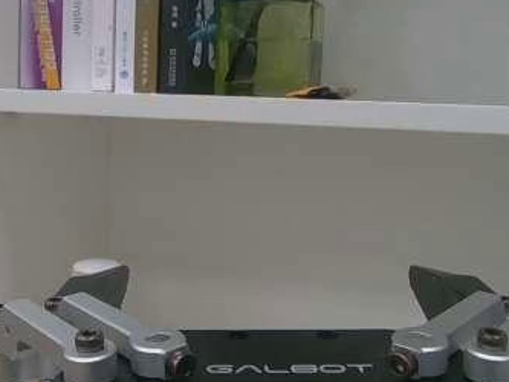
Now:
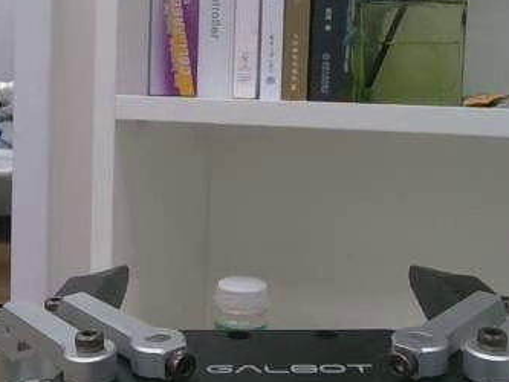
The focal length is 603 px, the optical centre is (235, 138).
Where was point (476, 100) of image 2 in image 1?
[300, 91]
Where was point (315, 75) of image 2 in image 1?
[163, 69]
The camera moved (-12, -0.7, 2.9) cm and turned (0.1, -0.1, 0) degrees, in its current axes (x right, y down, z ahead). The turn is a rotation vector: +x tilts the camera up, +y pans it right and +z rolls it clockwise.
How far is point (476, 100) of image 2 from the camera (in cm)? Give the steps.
Match in image 1: (300, 91)
Lens distortion: small
Without the rotation = (300, 91) rotated by (-0.1, 0.1, 0) degrees = (301, 92)
Disparity in x = 301 - 476 = -175 px
Pixels from centre = 301 - 235 = 66 px
Depth = (focal length · move right - pixels from centre · move ahead) / disparity = (603 · (-12) - 66 · 2.9) / (-175) = (-7236 - 191.4) / (-175) = -7427.4 / (-175) = 42.4 cm
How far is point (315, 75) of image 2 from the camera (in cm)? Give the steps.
Match in image 1: (163, 69)
Lens distortion: small
Without the rotation = (163, 69) rotated by (-0.1, 0.1, 0) degrees = (164, 70)
Disparity in x = 164 - 315 = -151 px
Pixels from centre = 164 - 235 = -71 px
Depth = (focal length · move right - pixels from centre · move ahead) / disparity = (603 · (-12) - (-71) · 2.9) / (-151) = (-7236 - (-205.9)) / (-151) = -7030.1 / (-151) = 46.6 cm
